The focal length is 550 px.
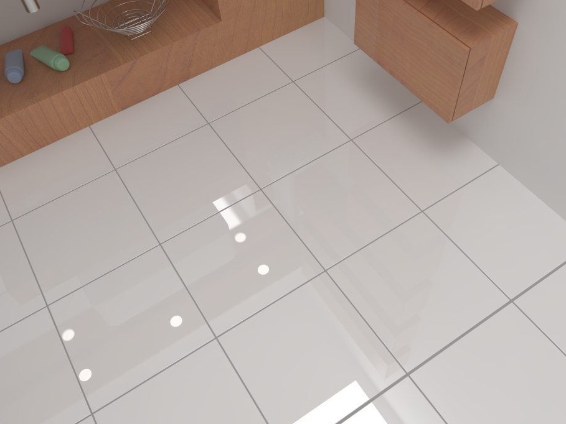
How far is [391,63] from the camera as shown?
1558 mm

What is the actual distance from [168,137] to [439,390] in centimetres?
111

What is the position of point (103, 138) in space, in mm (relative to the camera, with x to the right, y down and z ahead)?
(-587, -240, 1803)

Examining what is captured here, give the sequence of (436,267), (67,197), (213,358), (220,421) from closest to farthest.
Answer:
(220,421)
(213,358)
(436,267)
(67,197)

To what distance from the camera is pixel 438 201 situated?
61.9 inches

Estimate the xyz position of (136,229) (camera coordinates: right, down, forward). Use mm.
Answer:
(-421, 51, 1589)

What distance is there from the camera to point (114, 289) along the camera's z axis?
1.48 meters

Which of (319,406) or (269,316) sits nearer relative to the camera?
(319,406)

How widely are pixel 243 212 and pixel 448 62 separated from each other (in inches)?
27.0

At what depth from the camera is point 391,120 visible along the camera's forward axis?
5.77 feet

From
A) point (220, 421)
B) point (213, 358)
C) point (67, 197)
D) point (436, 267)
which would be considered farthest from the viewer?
point (67, 197)

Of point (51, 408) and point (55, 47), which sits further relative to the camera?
point (55, 47)

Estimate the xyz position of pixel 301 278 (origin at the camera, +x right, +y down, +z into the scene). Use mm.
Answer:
(48, 175, 1464)

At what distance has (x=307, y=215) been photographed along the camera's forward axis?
158 cm

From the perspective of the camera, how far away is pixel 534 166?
1507 millimetres

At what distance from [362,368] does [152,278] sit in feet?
1.97

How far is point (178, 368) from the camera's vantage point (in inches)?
53.1

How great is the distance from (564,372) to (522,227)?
397 mm

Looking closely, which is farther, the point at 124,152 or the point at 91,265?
the point at 124,152

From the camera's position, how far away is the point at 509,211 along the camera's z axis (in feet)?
5.04

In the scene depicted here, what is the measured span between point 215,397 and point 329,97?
1.03 metres

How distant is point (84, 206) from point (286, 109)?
0.71m

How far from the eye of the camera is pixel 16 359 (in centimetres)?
139
